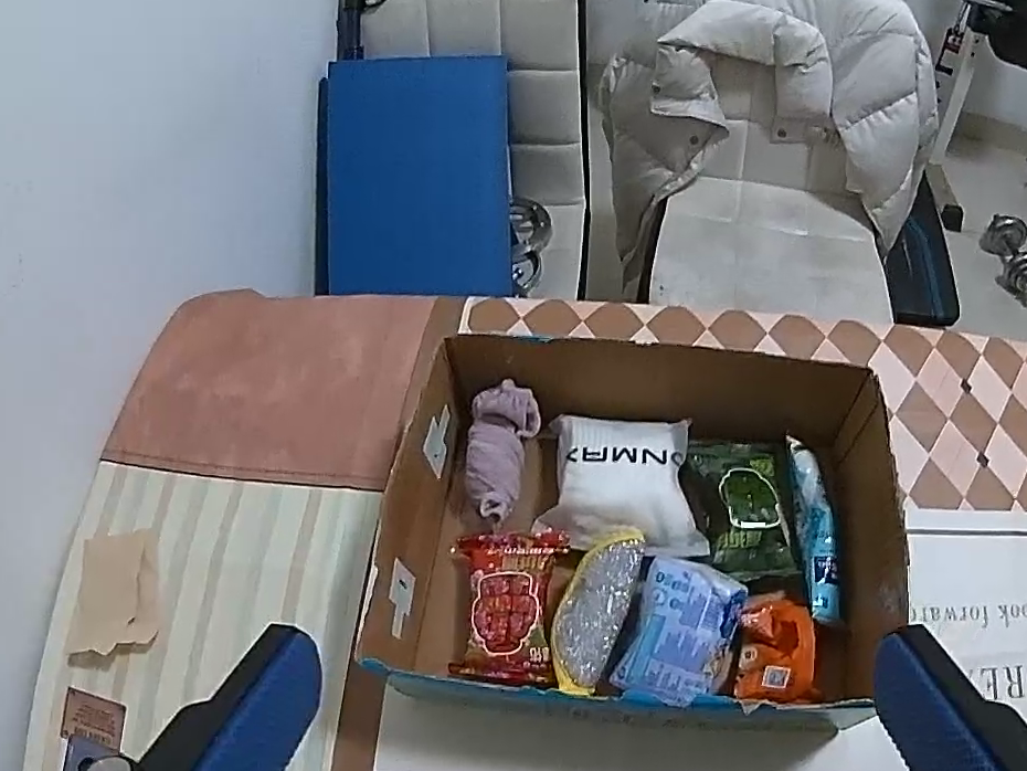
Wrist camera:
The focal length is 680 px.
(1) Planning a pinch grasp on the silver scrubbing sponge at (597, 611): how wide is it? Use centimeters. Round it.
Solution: 5 cm
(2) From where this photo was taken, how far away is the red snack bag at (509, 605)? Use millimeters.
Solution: 459 mm
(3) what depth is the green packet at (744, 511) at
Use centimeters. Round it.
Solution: 49 cm
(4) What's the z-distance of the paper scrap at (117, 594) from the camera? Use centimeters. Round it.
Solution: 49 cm
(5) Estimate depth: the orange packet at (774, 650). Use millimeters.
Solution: 447 mm
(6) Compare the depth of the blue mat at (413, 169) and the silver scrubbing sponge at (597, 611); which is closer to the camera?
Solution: the silver scrubbing sponge
